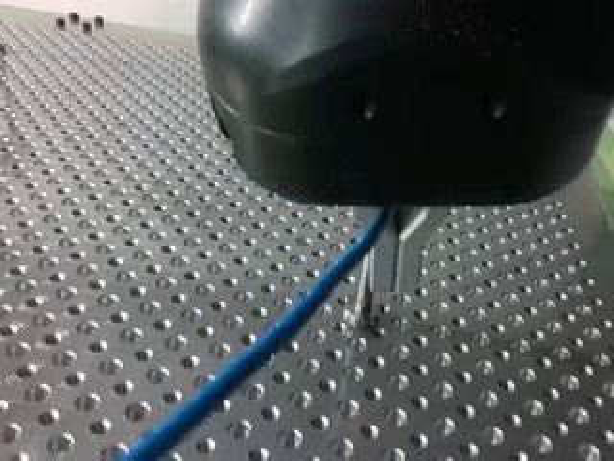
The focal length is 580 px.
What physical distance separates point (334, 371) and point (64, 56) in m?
0.47

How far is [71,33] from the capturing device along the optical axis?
0.65 m

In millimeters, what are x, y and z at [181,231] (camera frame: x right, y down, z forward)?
(-73, 1, 345)

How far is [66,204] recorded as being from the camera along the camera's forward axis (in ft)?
1.18

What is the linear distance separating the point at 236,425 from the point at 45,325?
10.5 centimetres

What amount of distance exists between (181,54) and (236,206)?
1.056 ft

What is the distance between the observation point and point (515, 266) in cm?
34.2

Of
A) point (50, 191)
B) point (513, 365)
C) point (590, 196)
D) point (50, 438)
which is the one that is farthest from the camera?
point (590, 196)

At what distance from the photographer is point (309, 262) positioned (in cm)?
32.6

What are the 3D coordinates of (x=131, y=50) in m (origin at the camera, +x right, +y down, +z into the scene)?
(-0.179, -0.184, 0.623)

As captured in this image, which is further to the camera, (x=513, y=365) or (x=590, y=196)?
(x=590, y=196)

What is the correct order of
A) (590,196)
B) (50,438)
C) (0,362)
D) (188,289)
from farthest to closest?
(590,196), (188,289), (0,362), (50,438)

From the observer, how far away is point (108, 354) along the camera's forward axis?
25.5cm

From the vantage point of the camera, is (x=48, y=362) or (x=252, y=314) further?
(x=252, y=314)

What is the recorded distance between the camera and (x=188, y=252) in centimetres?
32.4

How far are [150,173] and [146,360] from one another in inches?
6.85

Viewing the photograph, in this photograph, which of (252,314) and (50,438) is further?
(252,314)

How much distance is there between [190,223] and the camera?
34.9cm

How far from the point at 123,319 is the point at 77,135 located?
0.21 metres

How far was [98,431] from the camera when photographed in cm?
22.2

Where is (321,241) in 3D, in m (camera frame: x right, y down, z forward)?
(0.009, 0.006, 0.347)

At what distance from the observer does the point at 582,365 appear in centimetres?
27.2

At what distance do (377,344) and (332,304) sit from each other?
35 millimetres
